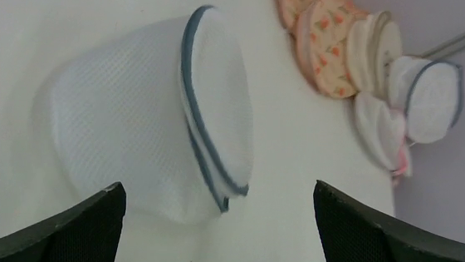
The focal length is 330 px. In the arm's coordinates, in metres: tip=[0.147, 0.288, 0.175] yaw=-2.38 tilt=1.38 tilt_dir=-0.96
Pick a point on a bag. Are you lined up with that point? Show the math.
Bag: pixel (139, 120)
Going straight down, the gripper lands at: (101, 250)
Offset right in the picture: about -0.008 m (measured parallel to the ground, though from here the point appears right of the landing spot)
Offset up in the picture: about 0.085 m
Picture right, in the arm's axes = (cos(yaw), sin(yaw)) = (cos(-2.38), sin(-2.38)) = (-0.724, -0.690)
Picture up, in the arm's axes = (-sin(yaw), cos(yaw)) = (0.690, -0.724)
Move = offset right * picture right + offset up * picture up = -0.008 * (-0.724, -0.690) + 0.085 * (0.690, -0.724) = (0.064, -0.056) m
Goal = tip + move = (0.147, 0.288) + (0.064, -0.056) = (0.211, 0.232) m
Distance to move = sqrt(0.064^2 + (-0.056)^2) = 0.085 m
Lined up (within 0.02 m)? 0.085 >= 0.02, so no
